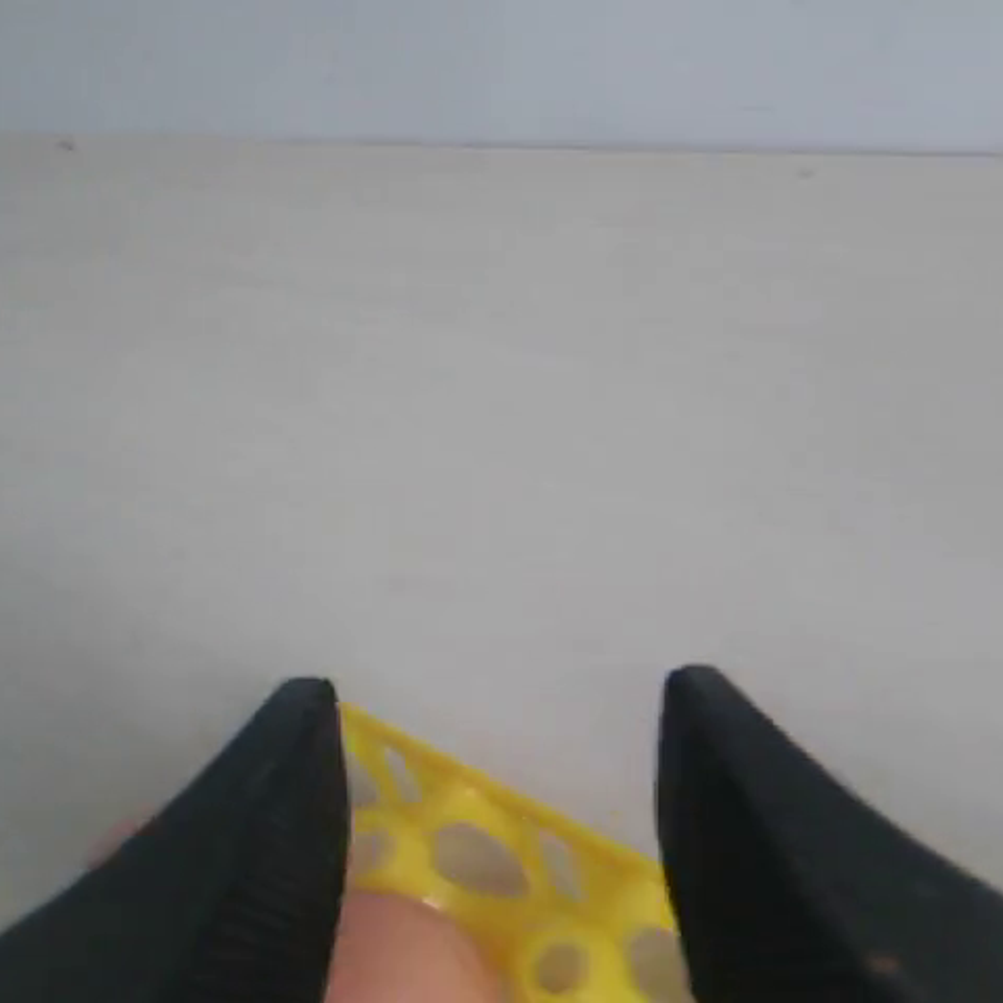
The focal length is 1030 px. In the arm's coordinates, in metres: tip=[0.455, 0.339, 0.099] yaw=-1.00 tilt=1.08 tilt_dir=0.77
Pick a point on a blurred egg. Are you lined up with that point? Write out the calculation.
Blurred egg: pixel (416, 949)
Going straight down, the gripper lands at: (671, 970)
Error right in the picture ≈ -0.036 m
Error up in the picture ≈ -0.002 m
Picture right, in the arm's axes = (cos(yaw), sin(yaw)) = (cos(-1.00), sin(-1.00)) = (0.540, -0.841)
Picture up, in the arm's axes = (-sin(yaw), cos(yaw)) = (0.841, 0.540)
Move = error right * picture right + error up * picture up = -0.036 * (0.540, -0.841) + (-0.002) * (0.841, 0.540) = (-0.021, 0.029) m
Target = tip + move = (0.455, 0.339) + (-0.021, 0.029) = (0.434, 0.368) m
Length of the move = sqrt((-0.021)^2 + 0.029^2) = 0.036 m
Lined up (within 0.02 m)? 0.036 >= 0.02, so no
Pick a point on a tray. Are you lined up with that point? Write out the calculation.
Tray: pixel (510, 847)
Going straight down, the gripper lands at: (671, 970)
Error right in the picture ≈ -0.033 m
Error up in the picture ≈ 0.028 m
Picture right, in the arm's axes = (cos(yaw), sin(yaw)) = (cos(-1.00), sin(-1.00)) = (0.540, -0.841)
Picture up, in the arm's axes = (-sin(yaw), cos(yaw)) = (0.841, 0.540)
Move = error right * picture right + error up * picture up = -0.033 * (0.540, -0.841) + 0.028 * (0.841, 0.540) = (0.006, 0.043) m
Target = tip + move = (0.455, 0.339) + (0.006, 0.043) = (0.461, 0.382) m
Length of the move = sqrt(0.006^2 + 0.043^2) = 0.043 m
Lined up (within 0.02 m)? 0.043 >= 0.02, so no
